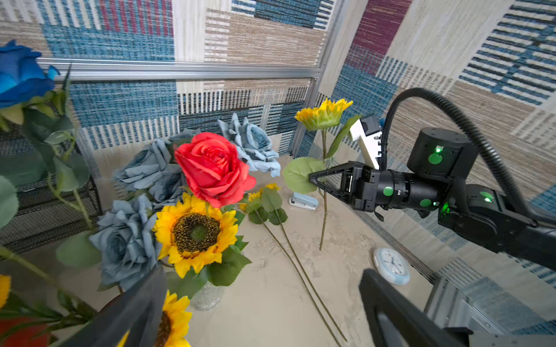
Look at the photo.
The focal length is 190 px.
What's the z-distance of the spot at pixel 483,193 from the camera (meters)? ~0.272 meters.
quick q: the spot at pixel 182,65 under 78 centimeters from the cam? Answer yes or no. Yes.
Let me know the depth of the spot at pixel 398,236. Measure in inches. ~28.8 inches.
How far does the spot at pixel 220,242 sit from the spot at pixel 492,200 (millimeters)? ~360 millimeters.
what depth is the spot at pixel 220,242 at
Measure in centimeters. ~22.3 centimeters.
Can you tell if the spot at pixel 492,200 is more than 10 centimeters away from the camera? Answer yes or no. Yes.
